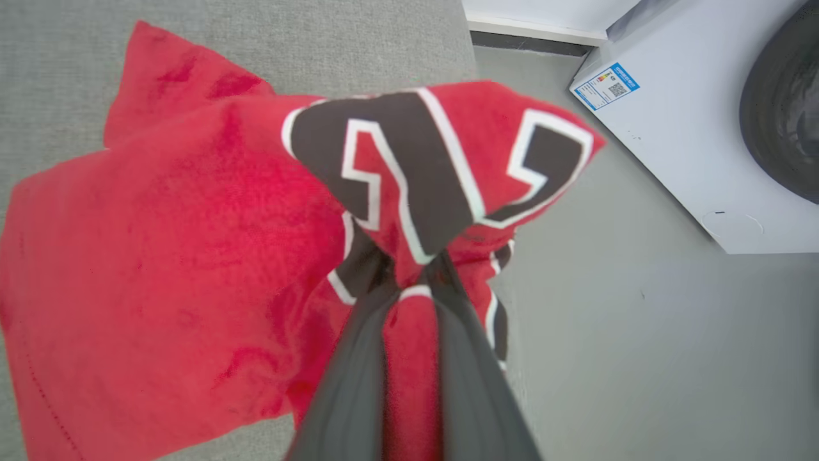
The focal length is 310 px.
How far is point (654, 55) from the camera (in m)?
0.61
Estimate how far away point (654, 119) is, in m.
0.72
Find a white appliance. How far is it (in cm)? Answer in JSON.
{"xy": [690, 128], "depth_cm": 68.3}
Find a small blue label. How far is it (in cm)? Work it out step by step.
Location: (604, 85)
Opposite edges: (597, 74), (613, 101)
Apparent span = √((613 - 597)² + (101 - 74)²) = 31 px
Physical span ≈ 7.7 cm
Depth = focal length · physical span / apparent span = 310 · 7.7 / 31 = 77.0 cm
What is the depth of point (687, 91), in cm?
62.7
